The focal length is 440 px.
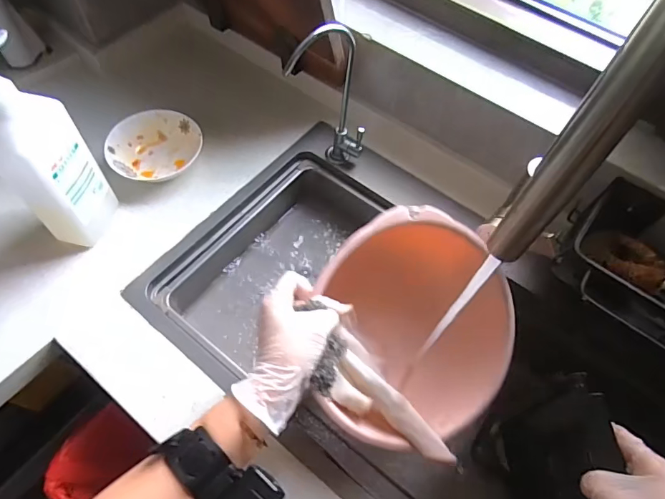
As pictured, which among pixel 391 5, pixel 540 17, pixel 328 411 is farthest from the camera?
pixel 391 5

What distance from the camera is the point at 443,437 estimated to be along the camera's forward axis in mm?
485

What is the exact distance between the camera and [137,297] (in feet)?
1.96

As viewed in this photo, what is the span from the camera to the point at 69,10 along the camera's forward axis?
73.6cm

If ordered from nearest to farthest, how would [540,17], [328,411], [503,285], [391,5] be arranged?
[328,411] < [503,285] < [540,17] < [391,5]

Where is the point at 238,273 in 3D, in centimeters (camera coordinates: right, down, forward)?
(-15.2, 3.8, 70.9)

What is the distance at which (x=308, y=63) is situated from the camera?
70.1cm

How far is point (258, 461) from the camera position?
0.49m

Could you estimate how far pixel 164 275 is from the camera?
623mm

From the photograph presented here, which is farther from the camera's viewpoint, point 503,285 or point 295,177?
point 295,177

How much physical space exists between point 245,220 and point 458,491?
1.696 ft

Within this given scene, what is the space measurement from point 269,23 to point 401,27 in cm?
20.5

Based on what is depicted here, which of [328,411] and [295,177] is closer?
[328,411]

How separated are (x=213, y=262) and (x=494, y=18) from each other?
53.5cm

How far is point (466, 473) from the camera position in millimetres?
649

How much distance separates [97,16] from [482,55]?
0.64 m

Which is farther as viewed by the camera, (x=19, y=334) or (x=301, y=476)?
(x=19, y=334)

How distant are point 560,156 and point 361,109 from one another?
0.48 meters

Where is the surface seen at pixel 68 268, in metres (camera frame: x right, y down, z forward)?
(-0.361, 0.026, 0.595)

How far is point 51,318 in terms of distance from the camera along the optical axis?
560 mm

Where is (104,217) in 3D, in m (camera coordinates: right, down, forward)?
(-0.329, -0.047, 0.630)

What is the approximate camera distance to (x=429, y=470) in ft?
2.18

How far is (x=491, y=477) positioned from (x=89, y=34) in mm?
964
